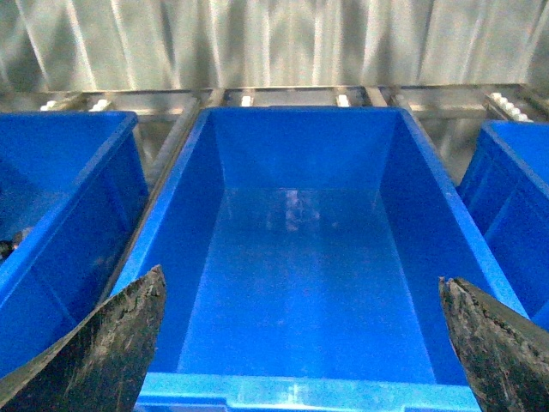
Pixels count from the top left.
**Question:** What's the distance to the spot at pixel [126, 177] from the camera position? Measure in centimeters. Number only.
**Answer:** 57.6

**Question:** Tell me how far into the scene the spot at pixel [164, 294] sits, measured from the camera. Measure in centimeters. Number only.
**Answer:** 10.1

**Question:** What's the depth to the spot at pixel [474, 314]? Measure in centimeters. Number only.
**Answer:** 8.5

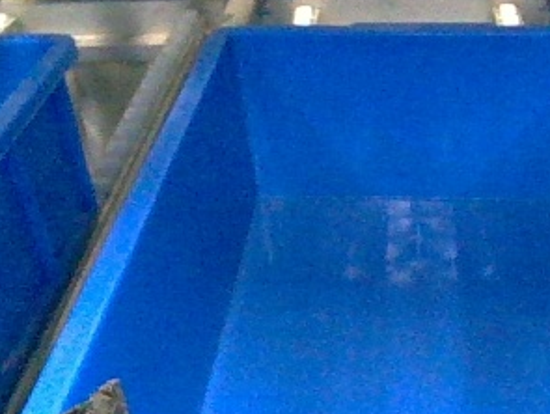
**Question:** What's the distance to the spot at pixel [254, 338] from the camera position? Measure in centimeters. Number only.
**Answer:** 59.9

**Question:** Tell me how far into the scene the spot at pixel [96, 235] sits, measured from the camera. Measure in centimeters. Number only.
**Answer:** 62.2

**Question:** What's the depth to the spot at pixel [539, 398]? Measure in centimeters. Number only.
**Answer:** 51.7

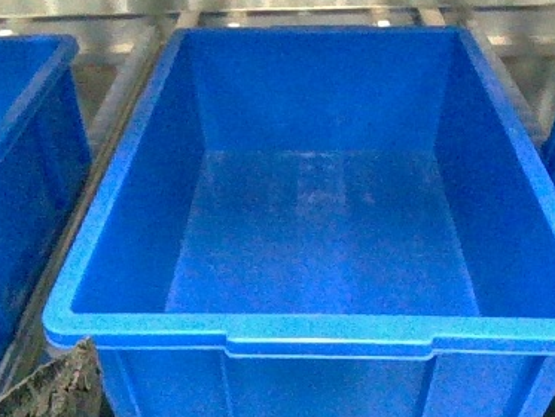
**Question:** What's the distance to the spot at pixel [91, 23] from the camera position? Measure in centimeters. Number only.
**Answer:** 124.3

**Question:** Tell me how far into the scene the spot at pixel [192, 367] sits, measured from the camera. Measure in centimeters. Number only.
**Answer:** 37.7

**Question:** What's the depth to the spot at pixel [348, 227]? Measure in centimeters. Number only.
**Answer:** 68.4

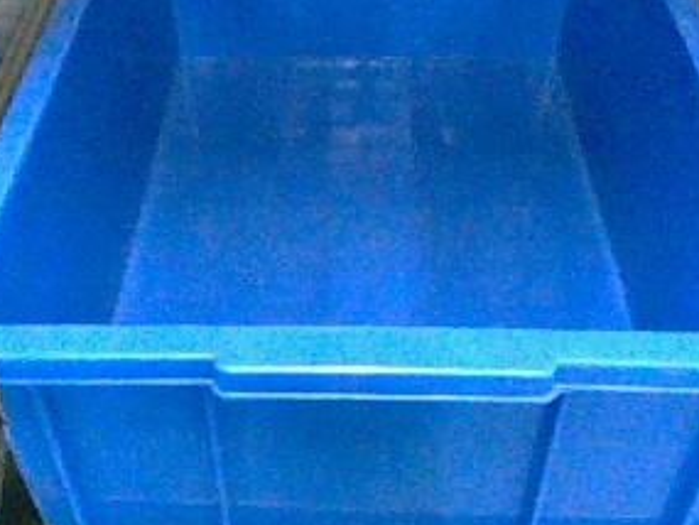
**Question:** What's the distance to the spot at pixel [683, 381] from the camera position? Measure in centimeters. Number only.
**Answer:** 35.8

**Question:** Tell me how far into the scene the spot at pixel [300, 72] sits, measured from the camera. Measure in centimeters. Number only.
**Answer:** 78.6

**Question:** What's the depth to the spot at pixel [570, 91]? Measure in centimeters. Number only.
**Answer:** 73.2

